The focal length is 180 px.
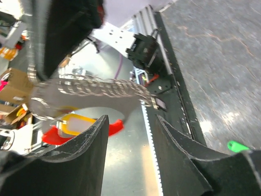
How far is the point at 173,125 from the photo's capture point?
0.501 meters

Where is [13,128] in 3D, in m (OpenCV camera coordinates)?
(-1.789, 0.464, 2.691)

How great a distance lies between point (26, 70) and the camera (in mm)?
3331

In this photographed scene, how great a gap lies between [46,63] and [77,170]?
0.114 meters

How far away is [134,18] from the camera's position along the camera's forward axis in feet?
2.531

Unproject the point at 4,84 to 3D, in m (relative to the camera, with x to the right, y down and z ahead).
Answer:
(-1.854, -0.201, 2.594)

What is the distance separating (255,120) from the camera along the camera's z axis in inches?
15.47

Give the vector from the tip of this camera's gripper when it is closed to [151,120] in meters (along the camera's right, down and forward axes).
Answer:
(0.066, 0.053, 0.395)

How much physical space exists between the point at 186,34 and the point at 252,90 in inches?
10.80

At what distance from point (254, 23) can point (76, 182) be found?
1.914ft

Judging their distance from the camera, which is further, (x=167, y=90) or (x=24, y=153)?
(x=24, y=153)

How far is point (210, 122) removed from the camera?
1.471ft

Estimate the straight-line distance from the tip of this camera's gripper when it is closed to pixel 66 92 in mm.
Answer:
68

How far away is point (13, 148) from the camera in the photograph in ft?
2.728

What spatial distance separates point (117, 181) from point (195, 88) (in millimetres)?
370

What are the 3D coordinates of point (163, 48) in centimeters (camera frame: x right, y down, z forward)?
(11.9, -17.4, 61.6)

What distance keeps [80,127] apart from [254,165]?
178 mm

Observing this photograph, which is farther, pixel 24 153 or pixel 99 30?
pixel 24 153

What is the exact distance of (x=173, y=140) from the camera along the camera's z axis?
0.300 feet

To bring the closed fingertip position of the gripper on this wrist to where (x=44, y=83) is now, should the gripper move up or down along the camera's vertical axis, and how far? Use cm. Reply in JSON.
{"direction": "up", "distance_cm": 3.1}

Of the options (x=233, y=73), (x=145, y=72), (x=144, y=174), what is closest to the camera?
(x=233, y=73)

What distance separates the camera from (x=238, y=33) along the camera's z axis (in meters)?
0.481

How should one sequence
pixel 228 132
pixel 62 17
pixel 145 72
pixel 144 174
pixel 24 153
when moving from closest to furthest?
pixel 62 17 → pixel 228 132 → pixel 144 174 → pixel 145 72 → pixel 24 153

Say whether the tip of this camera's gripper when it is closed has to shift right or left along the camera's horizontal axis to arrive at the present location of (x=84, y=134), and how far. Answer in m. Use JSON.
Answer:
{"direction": "left", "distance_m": 0.027}

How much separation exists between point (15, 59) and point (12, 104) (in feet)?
4.811

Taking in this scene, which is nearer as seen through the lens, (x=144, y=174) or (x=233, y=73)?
(x=233, y=73)

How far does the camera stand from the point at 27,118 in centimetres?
261.7
